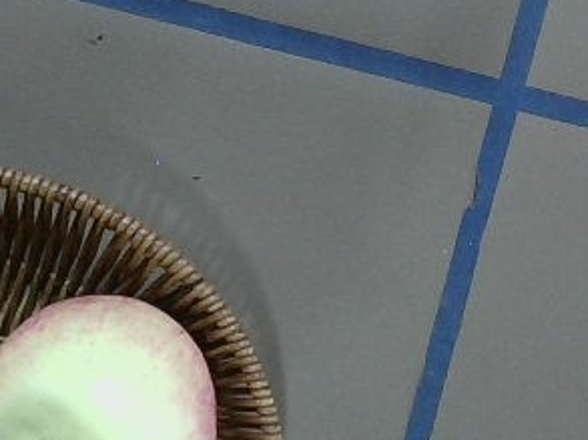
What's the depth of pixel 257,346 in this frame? Approx. 36.2 cm.
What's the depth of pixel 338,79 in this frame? Approx. 36.1 cm.
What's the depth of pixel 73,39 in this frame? Approx. 35.1 cm.
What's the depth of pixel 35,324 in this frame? Approx. 29.6 cm.
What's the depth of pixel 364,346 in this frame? Approx. 36.7 cm.
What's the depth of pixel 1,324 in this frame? Approx. 34.1 cm.
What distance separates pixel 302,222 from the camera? Approx. 36.2 cm.
